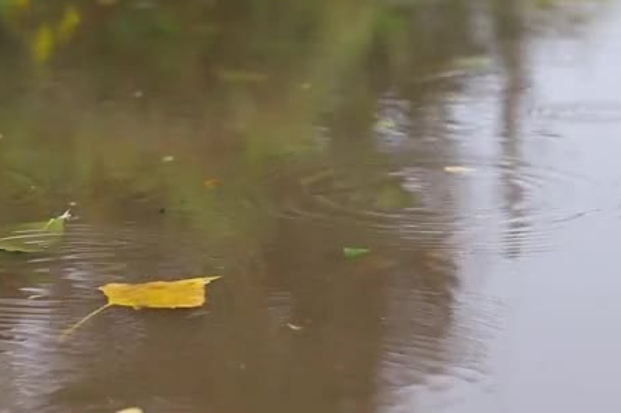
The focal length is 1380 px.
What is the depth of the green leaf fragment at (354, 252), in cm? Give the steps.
Edge pixels: (342, 250), (369, 252)
True span ≈ 5.9 cm
Span in pixels = √((369 - 342)² + (252 - 250)²) = 27 px
Depth = focal length · true span / span in pixels = 1380 · 5.9 / 27 = 301.6 cm
